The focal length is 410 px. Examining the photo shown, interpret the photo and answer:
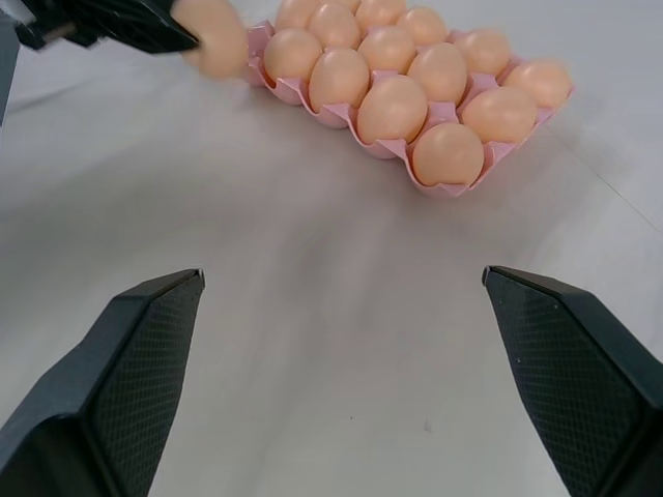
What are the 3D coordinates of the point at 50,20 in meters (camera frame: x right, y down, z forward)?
(-0.138, -0.115, 0.203)

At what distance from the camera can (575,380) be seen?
0.068 m

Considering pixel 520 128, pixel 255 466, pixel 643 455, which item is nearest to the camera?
pixel 643 455

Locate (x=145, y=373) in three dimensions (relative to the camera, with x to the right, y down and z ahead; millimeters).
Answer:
(-31, 21, 69)

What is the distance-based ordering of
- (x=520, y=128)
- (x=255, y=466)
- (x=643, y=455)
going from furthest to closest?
(x=520, y=128), (x=255, y=466), (x=643, y=455)

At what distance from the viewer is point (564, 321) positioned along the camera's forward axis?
7.1 centimetres

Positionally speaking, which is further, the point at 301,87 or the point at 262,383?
the point at 301,87

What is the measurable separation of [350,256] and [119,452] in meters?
0.180

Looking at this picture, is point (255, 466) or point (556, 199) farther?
point (556, 199)

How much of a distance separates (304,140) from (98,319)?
0.243 meters

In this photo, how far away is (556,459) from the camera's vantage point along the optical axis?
2.93 inches

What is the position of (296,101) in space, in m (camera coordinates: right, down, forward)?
(-0.019, -0.099, 0.274)

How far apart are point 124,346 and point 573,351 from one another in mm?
74

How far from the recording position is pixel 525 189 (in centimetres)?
25.7

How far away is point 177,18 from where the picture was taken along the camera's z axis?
202 millimetres

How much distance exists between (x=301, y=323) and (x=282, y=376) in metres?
0.029

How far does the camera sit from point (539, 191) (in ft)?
0.837

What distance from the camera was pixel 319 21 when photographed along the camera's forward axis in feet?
0.875

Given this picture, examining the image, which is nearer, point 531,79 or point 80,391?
point 80,391

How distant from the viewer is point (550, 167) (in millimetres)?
265

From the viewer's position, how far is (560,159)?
0.267m

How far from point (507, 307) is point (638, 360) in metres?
0.035

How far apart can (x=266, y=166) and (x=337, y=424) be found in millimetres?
172
